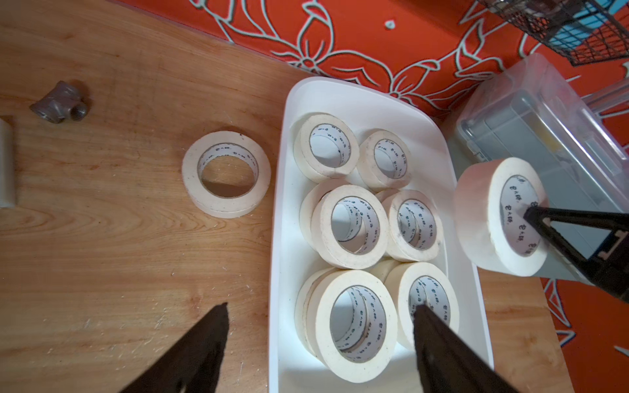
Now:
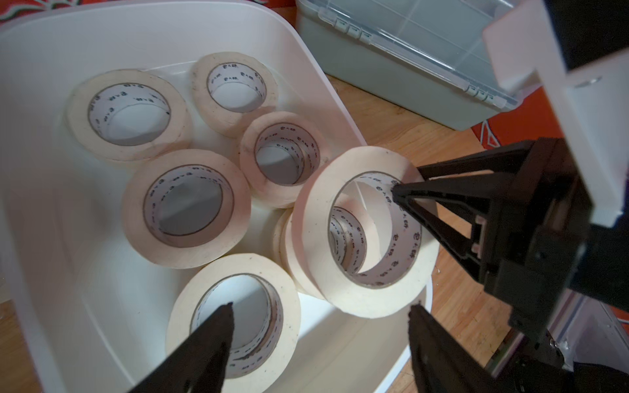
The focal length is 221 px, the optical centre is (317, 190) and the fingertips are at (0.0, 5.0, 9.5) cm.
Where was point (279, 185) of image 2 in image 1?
[406, 242]
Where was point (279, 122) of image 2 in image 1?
[418, 199]
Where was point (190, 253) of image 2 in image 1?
[347, 256]
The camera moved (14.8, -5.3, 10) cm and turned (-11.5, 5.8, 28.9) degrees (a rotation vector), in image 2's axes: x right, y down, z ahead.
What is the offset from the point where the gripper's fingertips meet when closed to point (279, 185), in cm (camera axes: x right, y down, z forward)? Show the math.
In image 1: (406, 242)
Lens distortion: small
With the camera's turn undone = (406, 242) rotated by (11.5, -5.8, -28.9) degrees = (384, 156)
Disparity in x = 384 - 279 = 105 px
Pixels from centre = 384 - 317 = 67 px
Depth = (focal length * move right - pixels from centre * move ahead) / disparity = (221 * 14.8 - 67 * 10) / 105 = (3270.8 - 670) / 105 = 2600.8 / 105 = 24.8 cm
Right of the camera = (x - centre x) * depth / focal length = (279 - 317) * 24.8 / 221 = -4.3 cm
Down from the camera = (y - centre y) * depth / focal length = (185 - 190) * 24.8 / 221 = -0.6 cm
From the fingertips = (right, down, depth) - fingertips = (-4.3, -0.6, 24.8) - (0.0, 5.0, 9.5) = (-4.3, -5.6, 15.3) cm
Between the fingers? no
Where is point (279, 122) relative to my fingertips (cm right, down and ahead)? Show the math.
In image 1: (418, 199)
Lens distortion: small
With the camera's turn undone = (418, 199) rotated by (11.5, -5.8, -28.9) degrees = (377, 112)
Disparity in x = 377 - 279 = 98 px
Pixels from centre = 377 - 317 = 60 px
Depth = (focal length * move right - pixels from centre * move ahead) / disparity = (221 * 14.8 - 60 * 10) / 98 = (3270.8 - 600) / 98 = 2670.8 / 98 = 27.3 cm
Right of the camera ~ -4.6 cm
Down from the camera ~ -7.9 cm
From the fingertips = (right, down, depth) - fingertips = (-4.6, -7.9, 27.3) - (0.0, 5.0, 9.5) = (-4.6, -12.9, 17.8) cm
Between the fingers? no
